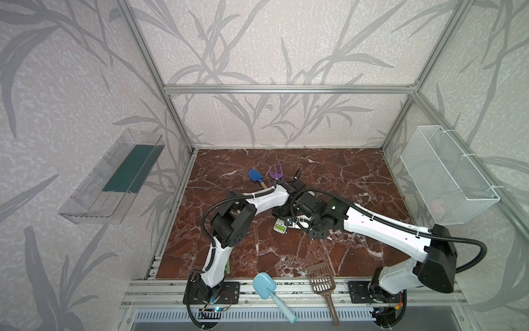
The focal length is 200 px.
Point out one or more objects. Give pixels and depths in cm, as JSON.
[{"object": "purple toy rake", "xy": [276, 175], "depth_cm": 111.8}, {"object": "brown litter scoop", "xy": [321, 277], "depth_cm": 79.3}, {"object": "aluminium front rail", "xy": [140, 292], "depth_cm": 76.9}, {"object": "blue toy shovel", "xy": [255, 176], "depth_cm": 111.1}]
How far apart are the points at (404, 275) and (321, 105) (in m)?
0.82
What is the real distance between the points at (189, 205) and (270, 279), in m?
0.52
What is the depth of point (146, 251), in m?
0.88
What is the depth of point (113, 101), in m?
0.70
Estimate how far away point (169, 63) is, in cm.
89.2
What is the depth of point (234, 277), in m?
0.80
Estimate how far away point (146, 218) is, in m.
0.89
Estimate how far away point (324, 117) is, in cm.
113.5
